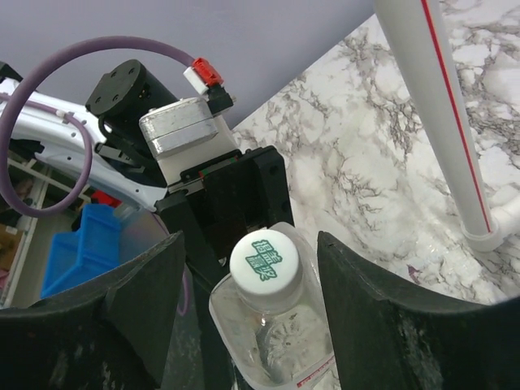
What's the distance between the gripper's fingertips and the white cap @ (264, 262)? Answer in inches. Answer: I estimate 0.9 in.
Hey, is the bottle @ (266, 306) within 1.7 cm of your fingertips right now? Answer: no
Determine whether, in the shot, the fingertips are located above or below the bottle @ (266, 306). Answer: In the shot, the fingertips are above the bottle @ (266, 306).
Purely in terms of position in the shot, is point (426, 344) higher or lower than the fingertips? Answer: In the shot, point (426, 344) appears lower than the fingertips.
